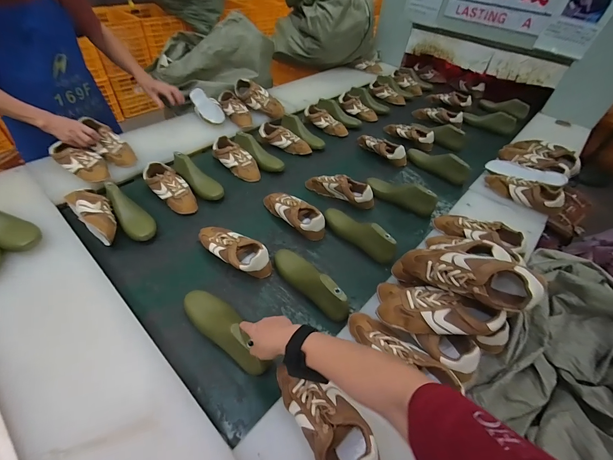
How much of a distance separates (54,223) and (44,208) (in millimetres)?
92

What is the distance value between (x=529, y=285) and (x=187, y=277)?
725mm

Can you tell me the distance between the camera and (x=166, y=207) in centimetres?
91.7

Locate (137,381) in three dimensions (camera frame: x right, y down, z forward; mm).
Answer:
(-316, 284, 539)

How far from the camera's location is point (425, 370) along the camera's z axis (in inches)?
22.48

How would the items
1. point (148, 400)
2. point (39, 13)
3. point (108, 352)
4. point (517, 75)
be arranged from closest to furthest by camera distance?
point (148, 400) → point (108, 352) → point (39, 13) → point (517, 75)

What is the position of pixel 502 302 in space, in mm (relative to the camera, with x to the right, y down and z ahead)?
(343, 128, 506)

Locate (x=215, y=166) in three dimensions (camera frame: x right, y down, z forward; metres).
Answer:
(-0.344, -0.241, 1.093)

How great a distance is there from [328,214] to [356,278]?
0.705 ft

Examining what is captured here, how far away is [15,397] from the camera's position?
1.599 ft

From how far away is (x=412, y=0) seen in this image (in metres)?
1.71

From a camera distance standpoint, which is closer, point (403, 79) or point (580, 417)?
point (580, 417)

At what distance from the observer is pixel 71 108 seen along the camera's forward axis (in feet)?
3.32

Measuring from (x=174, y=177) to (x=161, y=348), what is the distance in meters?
0.56

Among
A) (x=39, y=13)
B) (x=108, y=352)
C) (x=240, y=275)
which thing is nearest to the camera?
(x=108, y=352)

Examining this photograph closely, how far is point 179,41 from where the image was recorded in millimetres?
1585

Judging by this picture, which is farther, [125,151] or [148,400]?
[125,151]

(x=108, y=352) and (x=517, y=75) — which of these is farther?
(x=517, y=75)

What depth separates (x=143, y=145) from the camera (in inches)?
42.29

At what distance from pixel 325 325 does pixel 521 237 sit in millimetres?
562

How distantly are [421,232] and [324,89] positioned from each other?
104.2 centimetres

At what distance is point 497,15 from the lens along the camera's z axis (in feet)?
4.90

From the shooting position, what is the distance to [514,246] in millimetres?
768
